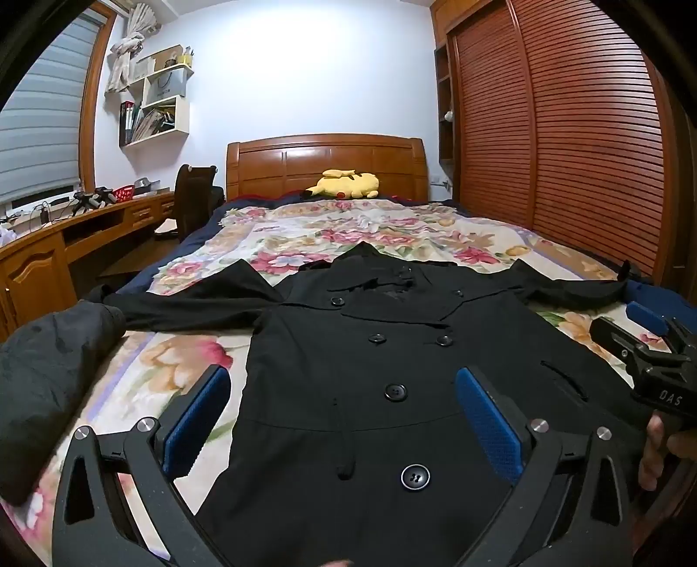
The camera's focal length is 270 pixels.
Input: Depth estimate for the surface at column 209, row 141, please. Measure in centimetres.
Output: 154.8 centimetres
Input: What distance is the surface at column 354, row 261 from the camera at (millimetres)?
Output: 566 millimetres
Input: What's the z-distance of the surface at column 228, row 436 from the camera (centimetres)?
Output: 21.2 centimetres
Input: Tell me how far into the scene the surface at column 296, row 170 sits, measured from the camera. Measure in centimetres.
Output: 163.7 centimetres
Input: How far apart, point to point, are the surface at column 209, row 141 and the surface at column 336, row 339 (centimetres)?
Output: 191.4 centimetres
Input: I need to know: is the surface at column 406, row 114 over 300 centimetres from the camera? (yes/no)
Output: no
